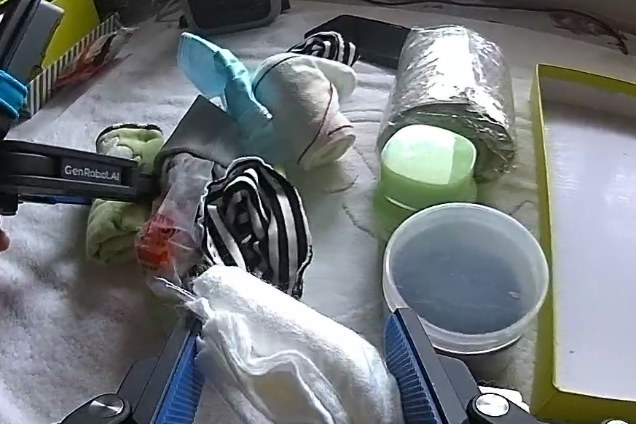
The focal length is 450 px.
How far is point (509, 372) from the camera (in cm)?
18.9
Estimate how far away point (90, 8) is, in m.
0.569
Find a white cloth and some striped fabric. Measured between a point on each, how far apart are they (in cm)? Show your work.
White cloth: at (315, 390), depth ≈ 9.8 cm
Striped fabric: at (253, 219), depth ≈ 22.8 cm
Difference across the image ≈ 4.4 cm
Depth difference = 22.8 - 9.8 = 13.0 cm
Straight-line distance = √(difference across the image² + depth difference²) = √(4.4² + 13.0²) = 13.7 cm
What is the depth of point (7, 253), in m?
0.295
